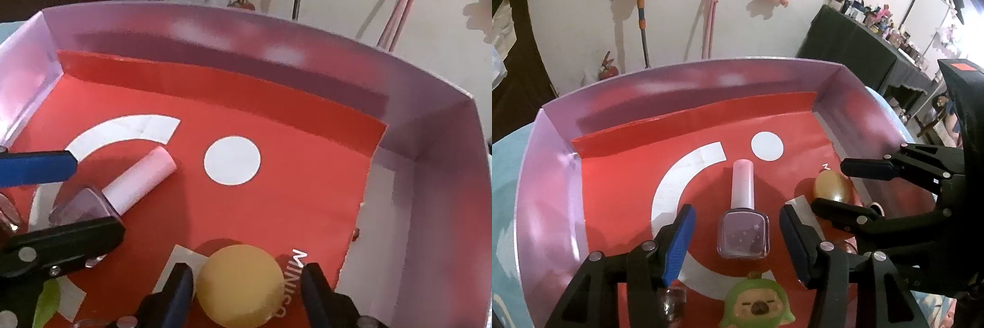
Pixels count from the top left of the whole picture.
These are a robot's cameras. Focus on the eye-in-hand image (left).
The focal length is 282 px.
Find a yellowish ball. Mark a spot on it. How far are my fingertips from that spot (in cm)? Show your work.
Where the fingertips would meet: pixel (247, 275), depth ~ 12.9 cm
Yellowish ball: pixel (240, 287), depth ~ 11.4 cm
Ahead = object depth - fingertip depth = 11.4 - 12.9 = -1.5 cm
Right of the fingertips ~ -0.3 cm
Down from the fingertips ~ 0.1 cm
Total distance = sqrt(ahead**2 + right**2 + down**2) = sqrt((-1.5)**2 + (-0.3)**2 + 0.1**2) = 1.5 cm
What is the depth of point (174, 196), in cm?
15.1
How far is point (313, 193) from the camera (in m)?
0.148
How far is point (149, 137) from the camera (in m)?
0.167
